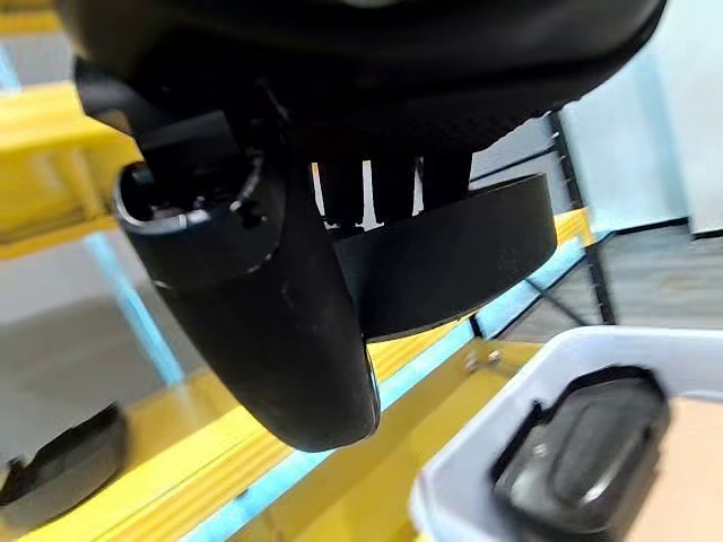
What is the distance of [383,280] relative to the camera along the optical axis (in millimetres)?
84

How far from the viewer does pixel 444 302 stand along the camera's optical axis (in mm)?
85

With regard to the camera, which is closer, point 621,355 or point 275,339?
point 275,339

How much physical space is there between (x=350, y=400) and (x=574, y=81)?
0.250ft

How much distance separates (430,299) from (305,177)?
0.043 m

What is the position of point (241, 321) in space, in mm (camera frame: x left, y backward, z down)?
(22, -62, 7)

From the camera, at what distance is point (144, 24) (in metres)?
0.042

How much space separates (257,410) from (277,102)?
0.065m

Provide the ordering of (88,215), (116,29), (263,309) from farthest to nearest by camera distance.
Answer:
1. (88,215)
2. (263,309)
3. (116,29)

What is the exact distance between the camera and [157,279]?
0.057 metres

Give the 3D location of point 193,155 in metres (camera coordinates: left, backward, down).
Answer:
(0.025, -0.052, -0.019)

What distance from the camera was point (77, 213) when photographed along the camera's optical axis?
0.425 meters

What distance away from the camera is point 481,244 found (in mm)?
85

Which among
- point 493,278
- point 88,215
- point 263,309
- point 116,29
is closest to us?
point 116,29

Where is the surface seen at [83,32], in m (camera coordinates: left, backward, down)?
(0.035, -0.042, -0.031)

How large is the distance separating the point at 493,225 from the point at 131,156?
0.436m

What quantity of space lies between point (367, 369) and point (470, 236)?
0.042 m

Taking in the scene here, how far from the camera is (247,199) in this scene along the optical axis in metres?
0.053

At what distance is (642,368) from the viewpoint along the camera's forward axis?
399mm

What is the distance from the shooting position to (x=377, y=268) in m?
0.084

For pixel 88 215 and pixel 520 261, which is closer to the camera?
pixel 520 261

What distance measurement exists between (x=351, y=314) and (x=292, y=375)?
0.018 meters

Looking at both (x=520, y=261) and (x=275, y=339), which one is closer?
(x=275, y=339)
